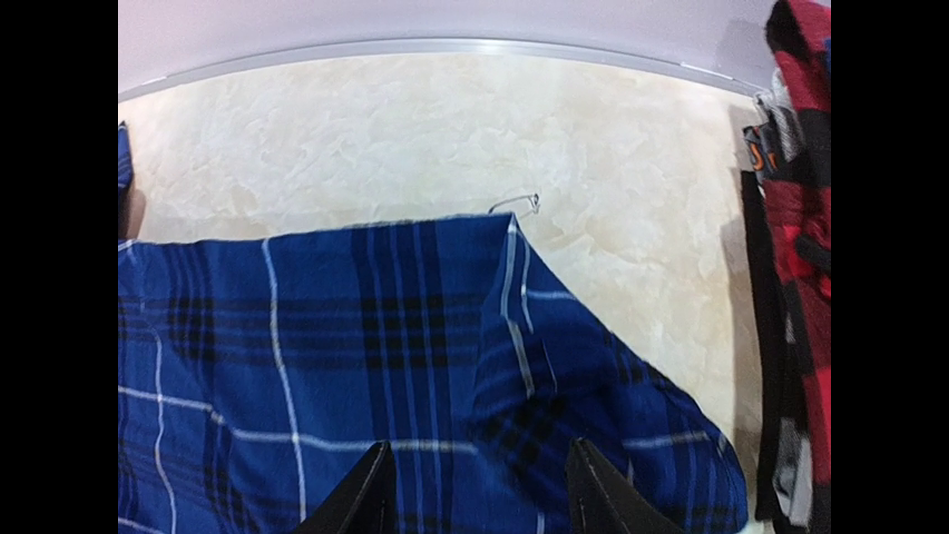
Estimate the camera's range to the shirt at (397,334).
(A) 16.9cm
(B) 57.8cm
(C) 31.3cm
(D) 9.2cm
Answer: (A) 16.9cm
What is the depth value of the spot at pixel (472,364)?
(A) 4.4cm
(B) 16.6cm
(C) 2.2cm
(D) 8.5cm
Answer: (B) 16.6cm
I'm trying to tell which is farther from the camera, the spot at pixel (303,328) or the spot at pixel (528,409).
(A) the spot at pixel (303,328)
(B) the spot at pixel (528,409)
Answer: (A) the spot at pixel (303,328)
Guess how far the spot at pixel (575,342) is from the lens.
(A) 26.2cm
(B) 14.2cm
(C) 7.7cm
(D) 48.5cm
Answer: (B) 14.2cm
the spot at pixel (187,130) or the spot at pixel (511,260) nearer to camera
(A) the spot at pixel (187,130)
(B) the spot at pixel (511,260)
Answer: (B) the spot at pixel (511,260)
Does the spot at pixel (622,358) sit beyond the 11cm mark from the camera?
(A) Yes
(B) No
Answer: (A) Yes
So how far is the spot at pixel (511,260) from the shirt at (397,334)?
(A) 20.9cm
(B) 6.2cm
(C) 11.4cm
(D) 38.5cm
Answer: (B) 6.2cm
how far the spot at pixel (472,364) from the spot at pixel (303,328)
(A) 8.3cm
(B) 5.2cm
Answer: (A) 8.3cm
